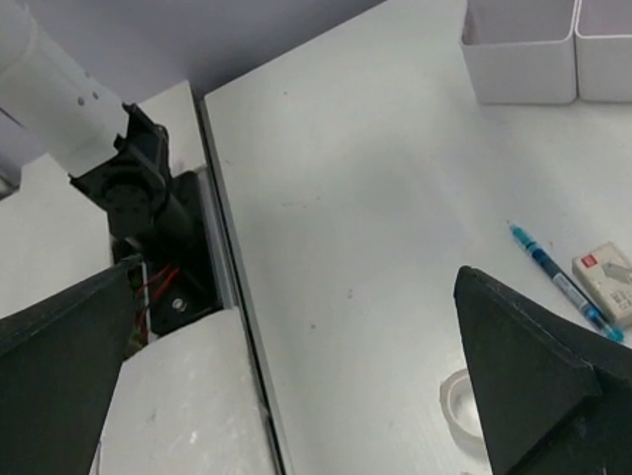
The depth of the spot at 426,71 is 59.7 cm.
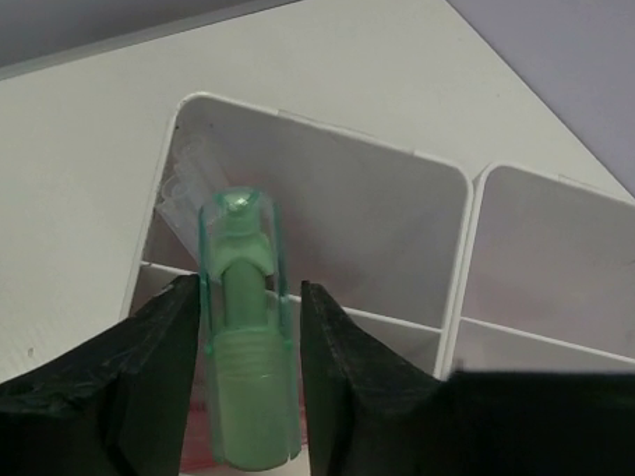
The depth of the spot at 173,267 is 16.1 cm.
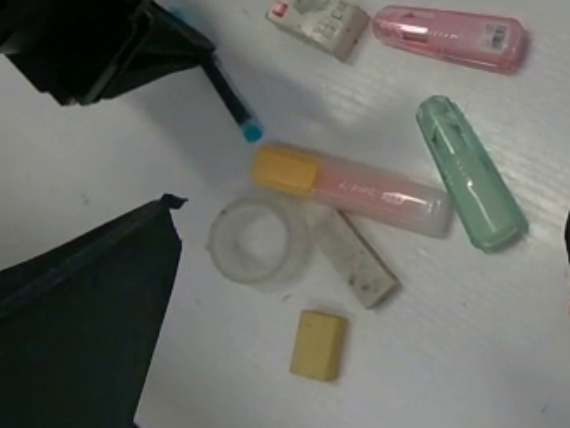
The depth of the spot at 520,368 is 31.3 cm.
